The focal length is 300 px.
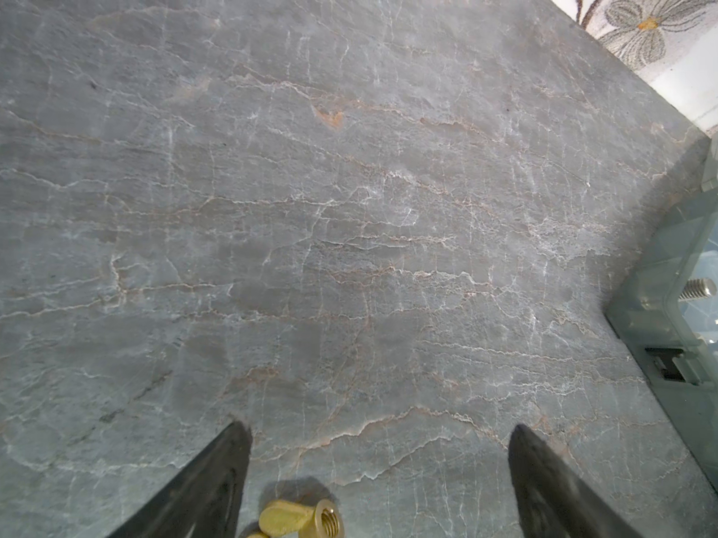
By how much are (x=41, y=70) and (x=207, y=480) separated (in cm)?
18.0

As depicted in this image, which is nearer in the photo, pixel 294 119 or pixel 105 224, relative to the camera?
pixel 105 224

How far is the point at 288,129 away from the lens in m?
0.175

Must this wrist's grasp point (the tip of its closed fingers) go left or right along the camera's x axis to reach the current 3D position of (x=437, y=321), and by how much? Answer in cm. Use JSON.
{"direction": "right", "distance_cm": 4.2}

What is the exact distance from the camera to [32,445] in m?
0.118

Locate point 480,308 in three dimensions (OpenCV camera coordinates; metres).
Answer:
(0.081, 0.024, 0.194)

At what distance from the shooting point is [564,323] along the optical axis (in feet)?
0.708

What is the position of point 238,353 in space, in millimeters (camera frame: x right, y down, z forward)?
(-56, 37, 145)

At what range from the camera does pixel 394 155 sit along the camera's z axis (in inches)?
7.72

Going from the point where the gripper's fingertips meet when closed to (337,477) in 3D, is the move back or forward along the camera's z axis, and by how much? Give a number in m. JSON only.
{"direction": "forward", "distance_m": 0.052}

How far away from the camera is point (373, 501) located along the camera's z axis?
150mm

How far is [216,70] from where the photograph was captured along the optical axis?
6.62 inches

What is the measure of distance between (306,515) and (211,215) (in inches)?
5.32

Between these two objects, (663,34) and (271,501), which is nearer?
(271,501)

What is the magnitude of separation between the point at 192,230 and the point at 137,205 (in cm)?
2.4

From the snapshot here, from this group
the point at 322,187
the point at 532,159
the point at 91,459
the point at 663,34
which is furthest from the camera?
the point at 663,34

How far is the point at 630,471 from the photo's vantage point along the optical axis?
0.208 m

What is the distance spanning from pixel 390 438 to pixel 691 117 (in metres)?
0.583

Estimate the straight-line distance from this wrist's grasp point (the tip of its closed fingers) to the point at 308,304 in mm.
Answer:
78

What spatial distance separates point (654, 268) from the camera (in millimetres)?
228

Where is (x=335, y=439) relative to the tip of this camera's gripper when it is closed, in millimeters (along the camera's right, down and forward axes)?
(-17, 30, 55)

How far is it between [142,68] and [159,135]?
35 mm

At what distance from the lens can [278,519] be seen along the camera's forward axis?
0.130m

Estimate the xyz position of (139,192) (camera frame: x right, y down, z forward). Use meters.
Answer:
(-0.100, -0.033, 0.145)

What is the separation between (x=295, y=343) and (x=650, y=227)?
0.352 metres

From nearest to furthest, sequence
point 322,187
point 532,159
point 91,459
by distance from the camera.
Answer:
point 91,459, point 322,187, point 532,159

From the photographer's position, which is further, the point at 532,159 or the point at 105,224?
the point at 532,159
